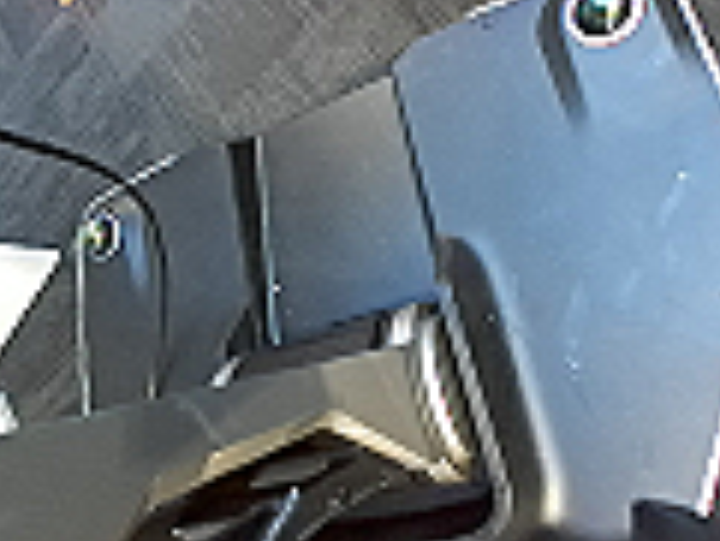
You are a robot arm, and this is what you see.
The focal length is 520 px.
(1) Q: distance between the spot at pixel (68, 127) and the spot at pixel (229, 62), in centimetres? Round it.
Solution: Around 38 cm
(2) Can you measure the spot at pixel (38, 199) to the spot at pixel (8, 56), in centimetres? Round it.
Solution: Around 32 cm
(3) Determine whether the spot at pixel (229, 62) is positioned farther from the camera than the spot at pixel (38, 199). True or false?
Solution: False
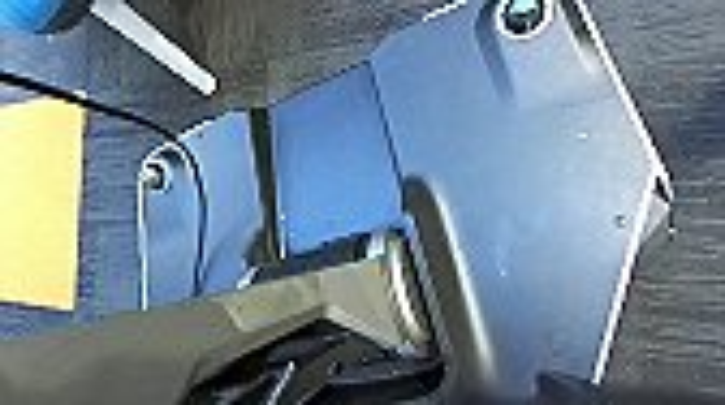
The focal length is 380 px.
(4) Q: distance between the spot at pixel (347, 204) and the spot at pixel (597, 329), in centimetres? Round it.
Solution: Around 30 cm
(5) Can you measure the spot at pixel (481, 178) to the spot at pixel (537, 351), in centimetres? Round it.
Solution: Around 18 cm
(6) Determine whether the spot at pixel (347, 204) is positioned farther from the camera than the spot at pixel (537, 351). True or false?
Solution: True
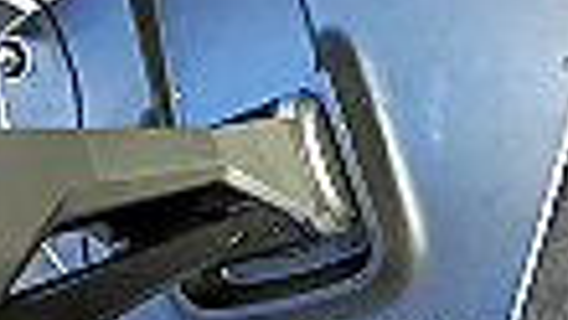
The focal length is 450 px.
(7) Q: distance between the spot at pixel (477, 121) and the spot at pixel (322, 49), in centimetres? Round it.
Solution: Around 16 cm
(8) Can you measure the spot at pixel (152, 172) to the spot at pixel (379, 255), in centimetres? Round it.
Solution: Around 24 cm
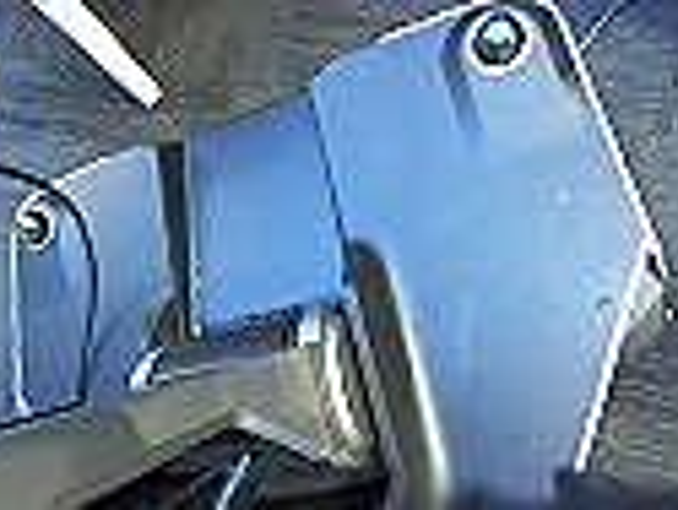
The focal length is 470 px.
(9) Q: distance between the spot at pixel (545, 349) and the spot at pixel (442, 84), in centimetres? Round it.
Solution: Around 25 cm
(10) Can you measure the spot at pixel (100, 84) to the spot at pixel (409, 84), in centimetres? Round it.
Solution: Around 72 cm
